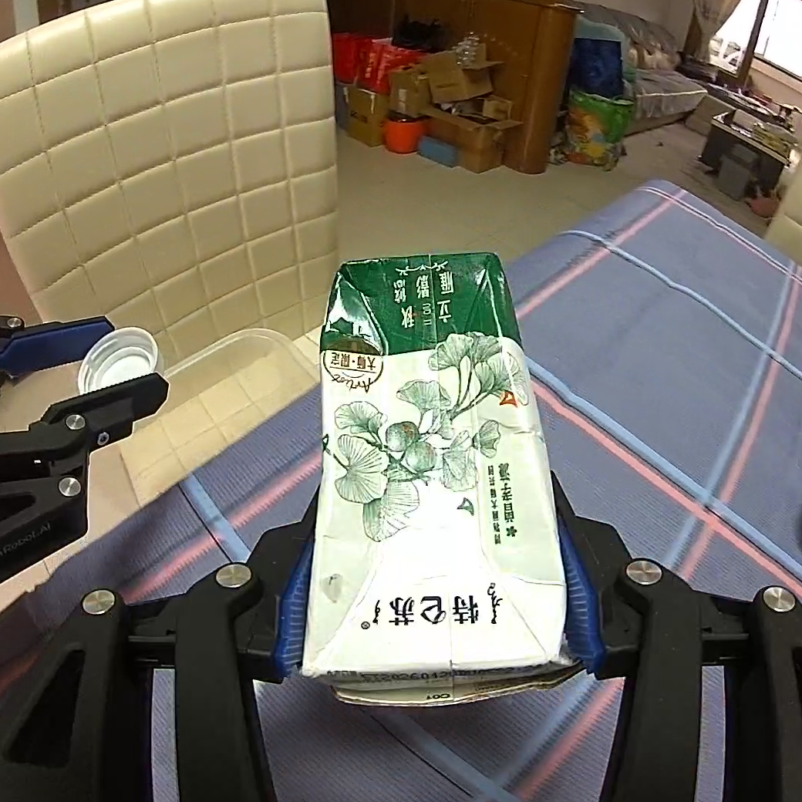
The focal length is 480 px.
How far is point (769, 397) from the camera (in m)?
0.260
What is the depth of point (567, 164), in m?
2.332
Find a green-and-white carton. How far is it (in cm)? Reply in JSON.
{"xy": [436, 586], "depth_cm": 8.2}
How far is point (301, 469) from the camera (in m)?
0.201
